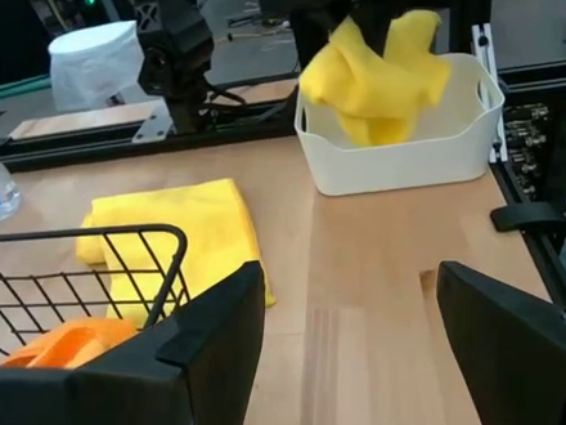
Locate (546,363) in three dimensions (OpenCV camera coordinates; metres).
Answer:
(0.041, 0.024, 0.061)

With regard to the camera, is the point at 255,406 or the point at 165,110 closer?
the point at 255,406

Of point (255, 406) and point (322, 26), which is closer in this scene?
point (255, 406)

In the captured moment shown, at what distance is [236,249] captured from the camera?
0.397 m

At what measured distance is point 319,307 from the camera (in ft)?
1.132

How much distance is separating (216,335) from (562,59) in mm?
634

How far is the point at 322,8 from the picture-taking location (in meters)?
0.338

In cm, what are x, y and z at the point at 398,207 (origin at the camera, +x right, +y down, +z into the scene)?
(11.5, -0.4, 41.0)

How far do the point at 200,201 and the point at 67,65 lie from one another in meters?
2.152

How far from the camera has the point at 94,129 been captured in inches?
26.54

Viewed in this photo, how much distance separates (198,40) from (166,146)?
15.7 cm

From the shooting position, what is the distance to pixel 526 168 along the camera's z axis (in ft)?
1.863

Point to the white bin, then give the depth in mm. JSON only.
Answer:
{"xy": [400, 160], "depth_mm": 399}

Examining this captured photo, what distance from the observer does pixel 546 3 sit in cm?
294.9

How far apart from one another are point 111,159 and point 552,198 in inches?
25.38

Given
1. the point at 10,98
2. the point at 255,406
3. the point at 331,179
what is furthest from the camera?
the point at 10,98

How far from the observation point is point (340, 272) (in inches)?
14.44

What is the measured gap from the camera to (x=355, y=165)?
1.341 feet
